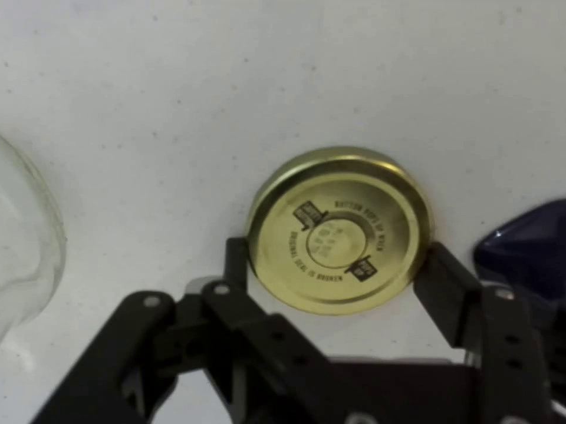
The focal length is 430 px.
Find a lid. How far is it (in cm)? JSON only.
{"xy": [338, 235], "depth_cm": 15.3}
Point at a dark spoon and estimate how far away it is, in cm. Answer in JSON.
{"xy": [552, 253], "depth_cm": 15.0}
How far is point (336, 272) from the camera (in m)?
0.16
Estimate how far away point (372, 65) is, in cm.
13.2
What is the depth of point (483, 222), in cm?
15.8
